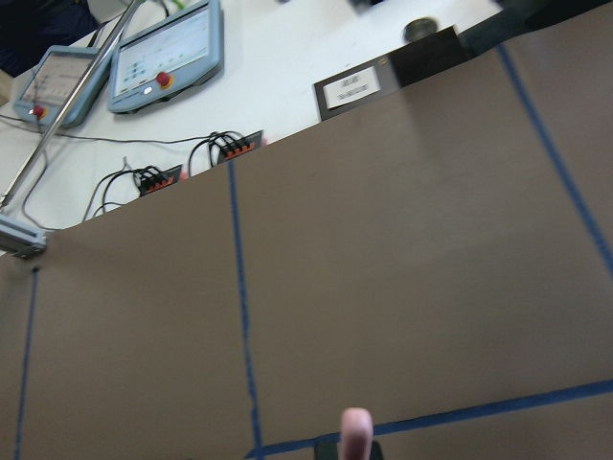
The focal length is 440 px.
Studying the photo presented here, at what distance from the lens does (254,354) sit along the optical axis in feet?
1.756

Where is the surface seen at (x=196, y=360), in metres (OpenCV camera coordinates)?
(-0.141, 0.169, 0.565)

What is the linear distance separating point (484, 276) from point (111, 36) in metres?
0.947

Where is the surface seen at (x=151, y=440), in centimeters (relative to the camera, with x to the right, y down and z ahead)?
(-19.3, 26.3, 54.9)

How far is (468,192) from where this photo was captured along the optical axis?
500 millimetres

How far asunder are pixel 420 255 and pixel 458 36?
34.0 cm

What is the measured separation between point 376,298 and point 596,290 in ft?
0.693

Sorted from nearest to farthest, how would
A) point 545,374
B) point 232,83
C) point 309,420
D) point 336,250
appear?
point 545,374
point 309,420
point 336,250
point 232,83

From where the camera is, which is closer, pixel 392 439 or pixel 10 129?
pixel 392 439

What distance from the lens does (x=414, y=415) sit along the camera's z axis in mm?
438

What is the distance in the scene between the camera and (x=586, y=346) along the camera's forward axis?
0.401 metres

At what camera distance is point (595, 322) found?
405 mm

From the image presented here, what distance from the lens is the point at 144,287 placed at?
2.125 feet

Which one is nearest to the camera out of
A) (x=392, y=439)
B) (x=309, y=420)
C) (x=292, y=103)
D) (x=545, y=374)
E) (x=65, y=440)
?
(x=545, y=374)

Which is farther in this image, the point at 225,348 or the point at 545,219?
the point at 225,348

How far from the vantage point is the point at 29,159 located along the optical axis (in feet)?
3.350

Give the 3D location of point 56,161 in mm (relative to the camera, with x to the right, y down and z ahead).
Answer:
(-589, -157, 1036)

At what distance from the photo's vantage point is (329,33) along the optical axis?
2.707 ft

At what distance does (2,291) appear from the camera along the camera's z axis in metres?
0.780

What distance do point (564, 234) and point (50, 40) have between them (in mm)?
1479

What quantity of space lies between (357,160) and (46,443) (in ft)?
1.905

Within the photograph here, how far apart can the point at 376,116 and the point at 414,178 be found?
11.2 centimetres

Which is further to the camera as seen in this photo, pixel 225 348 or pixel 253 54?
pixel 253 54
